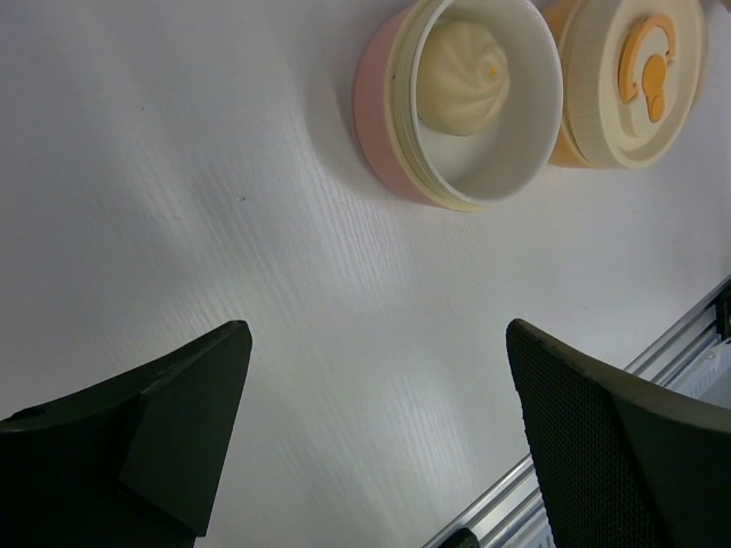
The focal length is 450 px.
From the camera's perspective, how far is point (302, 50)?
8.99 inches

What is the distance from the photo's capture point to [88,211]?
19.5 centimetres

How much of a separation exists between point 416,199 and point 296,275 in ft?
0.267

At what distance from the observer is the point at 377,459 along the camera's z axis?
30.8 cm

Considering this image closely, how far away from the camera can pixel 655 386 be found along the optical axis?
0.090 metres

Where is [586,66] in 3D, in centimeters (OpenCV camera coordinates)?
(12.1, -11.7, 24.8)

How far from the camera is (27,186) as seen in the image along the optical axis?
18.3 centimetres

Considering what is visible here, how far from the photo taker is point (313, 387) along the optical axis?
27.1 centimetres

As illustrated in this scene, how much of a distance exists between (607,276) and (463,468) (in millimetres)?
216

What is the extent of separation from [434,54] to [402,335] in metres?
0.169

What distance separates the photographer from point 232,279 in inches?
9.19

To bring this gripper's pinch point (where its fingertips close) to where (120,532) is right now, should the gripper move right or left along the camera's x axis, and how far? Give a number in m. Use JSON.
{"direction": "left", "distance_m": 0.047}

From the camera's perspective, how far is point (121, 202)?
20.1 centimetres

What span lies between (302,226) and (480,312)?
0.156m

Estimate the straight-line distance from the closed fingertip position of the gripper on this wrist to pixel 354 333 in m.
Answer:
0.131

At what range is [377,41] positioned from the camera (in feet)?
0.748

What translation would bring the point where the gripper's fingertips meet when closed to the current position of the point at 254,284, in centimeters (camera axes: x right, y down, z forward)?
(-6.4, -1.4, 9.1)

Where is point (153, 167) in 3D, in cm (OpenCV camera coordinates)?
(-10.1, -5.0, 20.5)

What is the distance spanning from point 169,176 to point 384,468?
0.235m

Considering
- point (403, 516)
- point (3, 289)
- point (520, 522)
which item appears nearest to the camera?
point (3, 289)

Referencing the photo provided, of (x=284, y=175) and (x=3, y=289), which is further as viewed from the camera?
(x=284, y=175)

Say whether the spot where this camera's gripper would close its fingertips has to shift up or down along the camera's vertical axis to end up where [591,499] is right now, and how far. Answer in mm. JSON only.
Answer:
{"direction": "down", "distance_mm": 27}

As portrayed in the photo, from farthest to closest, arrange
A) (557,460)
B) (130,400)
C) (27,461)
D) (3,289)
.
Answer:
(3,289)
(557,460)
(130,400)
(27,461)

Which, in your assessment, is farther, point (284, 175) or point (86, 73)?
point (284, 175)

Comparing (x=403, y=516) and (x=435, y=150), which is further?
(x=403, y=516)

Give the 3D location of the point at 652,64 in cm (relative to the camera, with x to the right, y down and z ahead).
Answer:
(17.1, -12.8, 26.9)

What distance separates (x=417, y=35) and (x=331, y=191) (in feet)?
0.298
